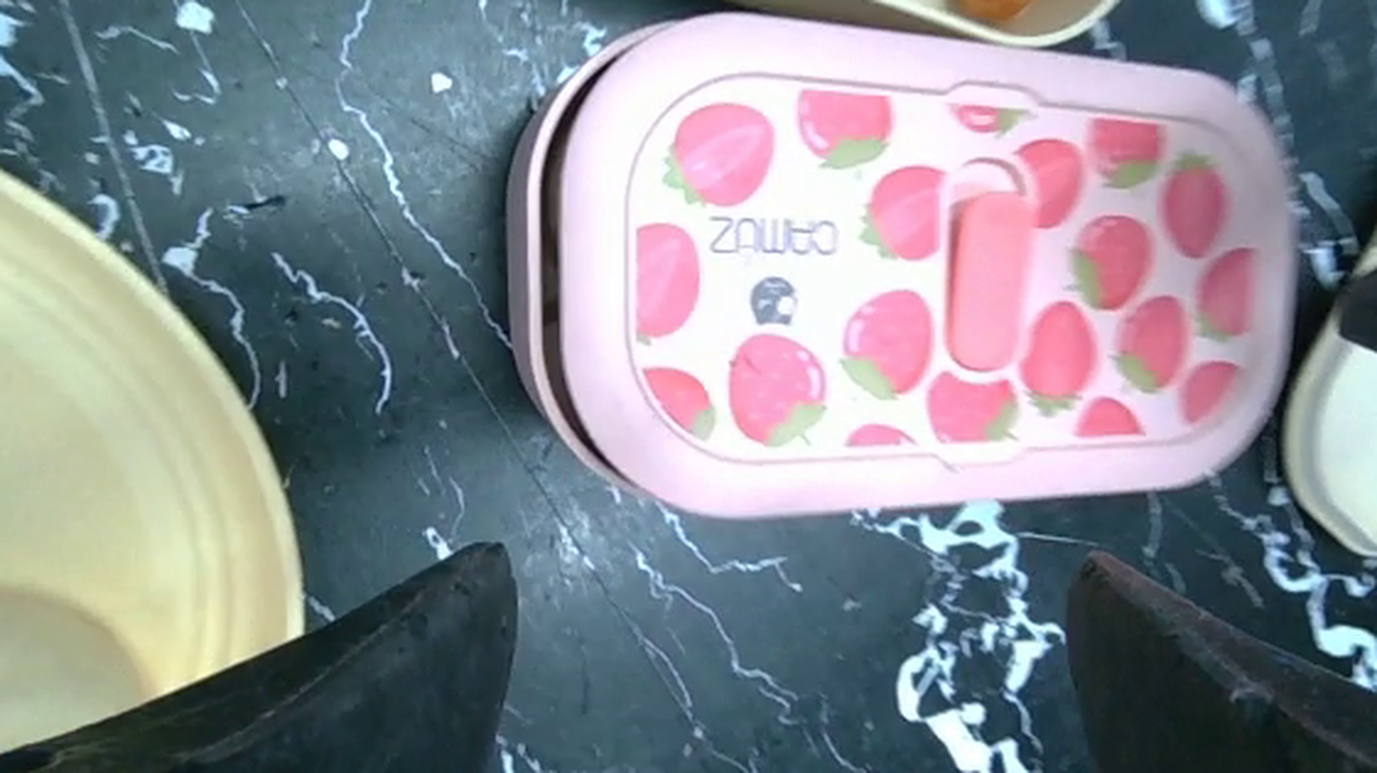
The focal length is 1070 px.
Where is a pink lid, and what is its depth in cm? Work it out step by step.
Pixel: (926, 256)
Edges: (908, 35), (908, 504)
Size in pixels = 504 - 35 = 469 px
Actual size ≈ 10.1 cm
Distance = focal length * actual size / size in pixels = 1070 * 10.1 / 469 = 23.0 cm
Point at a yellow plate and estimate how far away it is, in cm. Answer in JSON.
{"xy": [23, 447], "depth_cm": 21.1}
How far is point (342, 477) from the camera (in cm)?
24.2
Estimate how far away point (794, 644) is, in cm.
29.7
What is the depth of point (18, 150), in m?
0.207
